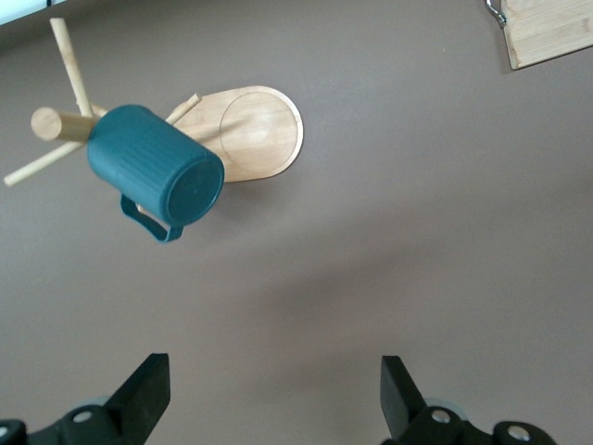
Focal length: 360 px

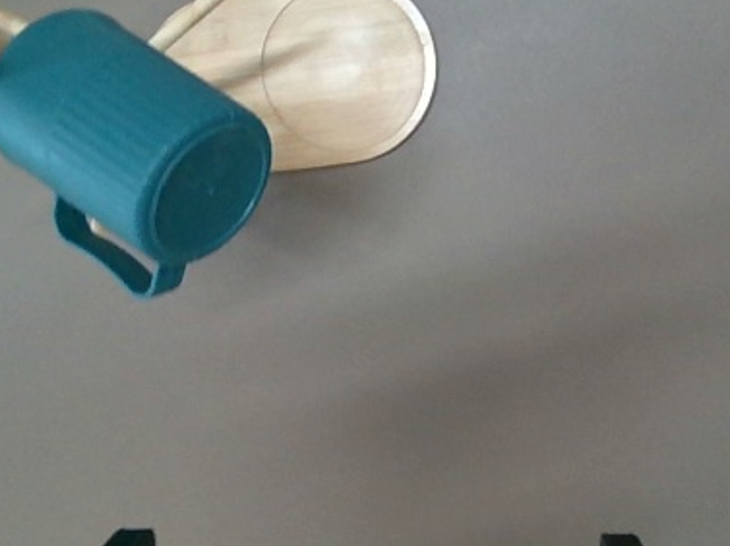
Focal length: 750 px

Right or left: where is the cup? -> left
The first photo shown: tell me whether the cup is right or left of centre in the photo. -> left
